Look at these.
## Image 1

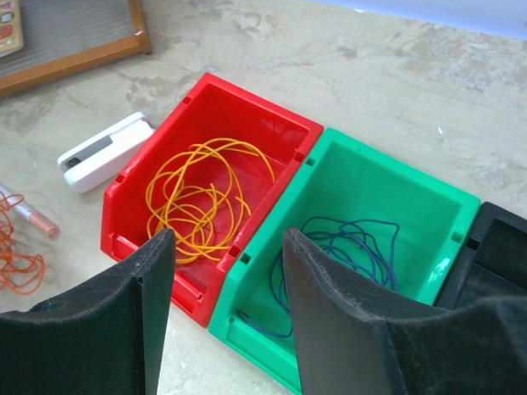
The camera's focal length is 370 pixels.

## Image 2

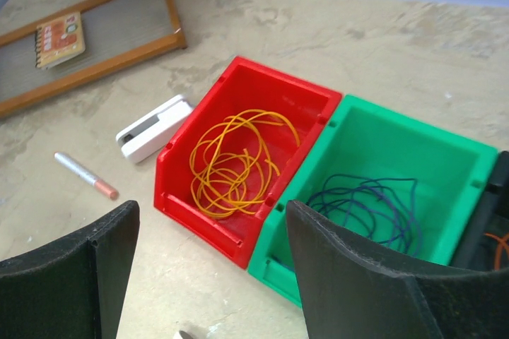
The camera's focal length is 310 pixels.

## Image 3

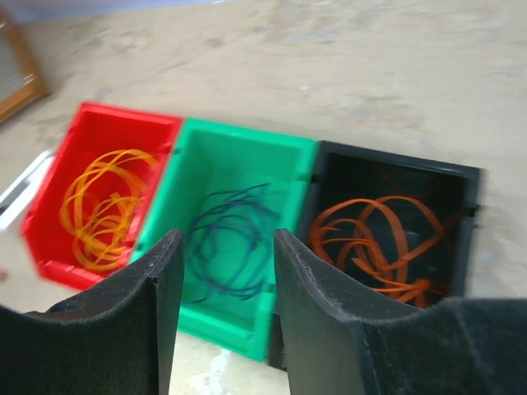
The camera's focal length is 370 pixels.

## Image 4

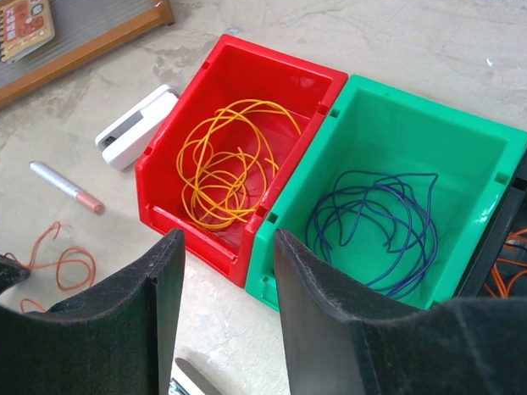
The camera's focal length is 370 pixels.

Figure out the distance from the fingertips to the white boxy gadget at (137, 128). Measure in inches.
~10.5 inches
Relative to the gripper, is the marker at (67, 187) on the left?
yes
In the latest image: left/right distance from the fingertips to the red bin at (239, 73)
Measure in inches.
right: 0.3 inches
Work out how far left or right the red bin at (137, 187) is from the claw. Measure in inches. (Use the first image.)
left: 3.1 inches
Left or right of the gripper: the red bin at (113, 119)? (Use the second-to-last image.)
left
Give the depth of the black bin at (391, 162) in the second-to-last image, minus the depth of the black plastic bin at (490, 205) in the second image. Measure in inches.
2.5 inches
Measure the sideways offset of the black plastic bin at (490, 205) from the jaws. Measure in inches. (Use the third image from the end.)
right: 7.7 inches
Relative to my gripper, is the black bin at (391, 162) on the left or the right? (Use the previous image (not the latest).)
right
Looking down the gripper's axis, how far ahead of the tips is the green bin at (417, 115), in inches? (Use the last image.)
~4.8 inches
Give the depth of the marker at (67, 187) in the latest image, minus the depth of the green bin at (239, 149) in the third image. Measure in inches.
3.0 inches
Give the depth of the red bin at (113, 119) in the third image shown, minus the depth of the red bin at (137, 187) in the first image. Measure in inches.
1.9 inches
